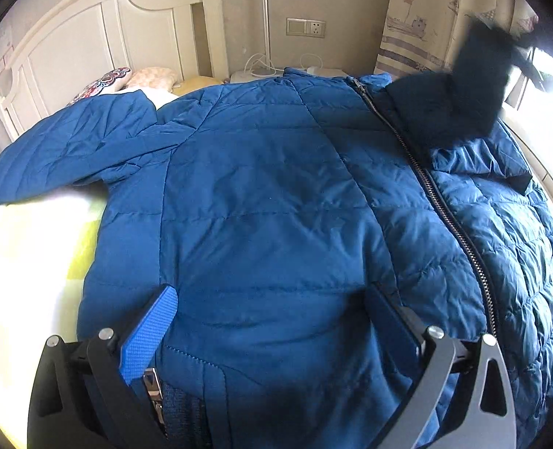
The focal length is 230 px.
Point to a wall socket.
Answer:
(306, 27)

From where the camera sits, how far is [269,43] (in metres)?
0.735

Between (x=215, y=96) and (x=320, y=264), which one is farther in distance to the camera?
(x=215, y=96)

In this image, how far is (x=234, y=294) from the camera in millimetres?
102

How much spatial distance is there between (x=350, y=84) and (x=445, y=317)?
1.015ft

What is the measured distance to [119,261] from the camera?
10.8 cm

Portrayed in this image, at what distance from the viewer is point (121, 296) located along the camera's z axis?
0.317ft

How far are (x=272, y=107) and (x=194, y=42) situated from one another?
0.828 m

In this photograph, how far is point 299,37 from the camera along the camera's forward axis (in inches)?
28.63

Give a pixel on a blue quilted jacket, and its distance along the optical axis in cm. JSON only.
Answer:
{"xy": [264, 209], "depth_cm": 13.7}

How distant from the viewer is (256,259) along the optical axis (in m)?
0.113

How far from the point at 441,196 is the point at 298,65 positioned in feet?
3.223

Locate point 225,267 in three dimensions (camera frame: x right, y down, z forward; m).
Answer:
(-0.026, 0.022, 0.111)

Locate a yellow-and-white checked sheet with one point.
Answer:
[34,259]

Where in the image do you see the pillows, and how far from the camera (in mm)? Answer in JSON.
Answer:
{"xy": [139, 80], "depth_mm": 594}

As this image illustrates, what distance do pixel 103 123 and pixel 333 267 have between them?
0.244m

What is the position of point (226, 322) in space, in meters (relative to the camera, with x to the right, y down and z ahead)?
(-0.023, 0.046, 0.096)

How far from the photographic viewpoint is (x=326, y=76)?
0.757 metres

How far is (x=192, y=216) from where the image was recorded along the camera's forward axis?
13.3 cm

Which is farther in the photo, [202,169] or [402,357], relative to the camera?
[202,169]

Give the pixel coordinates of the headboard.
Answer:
[100, 37]

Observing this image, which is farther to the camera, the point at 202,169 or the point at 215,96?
the point at 215,96
